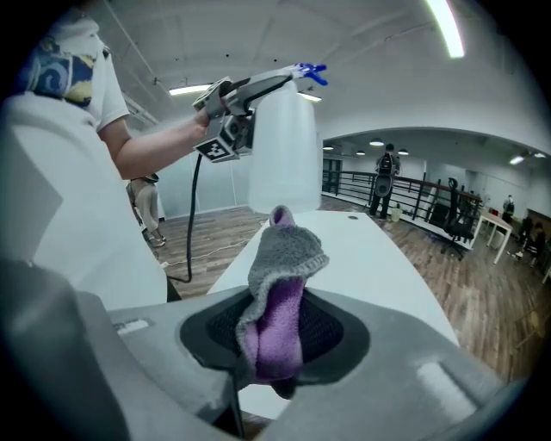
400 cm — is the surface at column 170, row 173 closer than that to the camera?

Yes.

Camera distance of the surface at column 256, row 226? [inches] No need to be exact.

89 in.

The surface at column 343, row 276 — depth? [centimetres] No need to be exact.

32 cm.

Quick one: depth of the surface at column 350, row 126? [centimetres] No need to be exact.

280 cm.

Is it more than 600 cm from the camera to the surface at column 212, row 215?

No.

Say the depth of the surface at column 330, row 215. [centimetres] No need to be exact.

76 cm.

